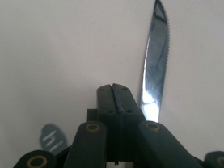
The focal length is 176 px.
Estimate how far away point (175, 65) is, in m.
0.123
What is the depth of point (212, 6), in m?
0.129
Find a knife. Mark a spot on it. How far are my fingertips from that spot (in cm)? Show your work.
Where the fingertips would meet: pixel (108, 102), depth ≈ 11.2 cm
Knife: pixel (155, 68), depth ≈ 12.4 cm
Forward = object depth - fingertip depth = 12.4 - 11.2 = 1.2 cm
Right of the fingertips ≈ 3.4 cm
Down from the fingertips ≈ -2.3 cm
Total distance = √(forward² + right² + down²) = √(1.2² + 3.4² + (-2.3)²) = 4.3 cm
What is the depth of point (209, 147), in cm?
11.2
